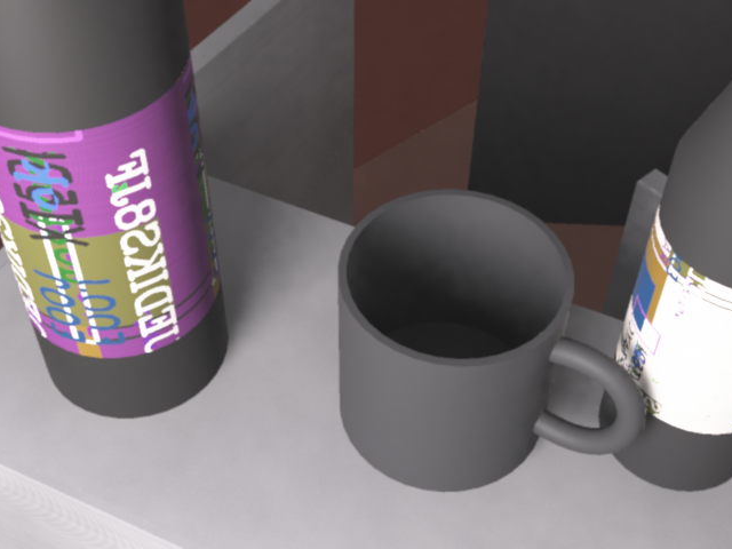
### the depth at pixel x=318, y=264? Report lengths in centimeters. Digits only.
49.2

### Determine whether pixel x=335, y=173 is positioned farther from the camera than pixel x=597, y=318.
Yes

### Tell me if the mug at pixel x=463, y=308 is nearer to the camera than 20 centimeters.
No

### Let me know the depth of pixel x=118, y=371. Report lengths in centimeters. Digits only.
41.3

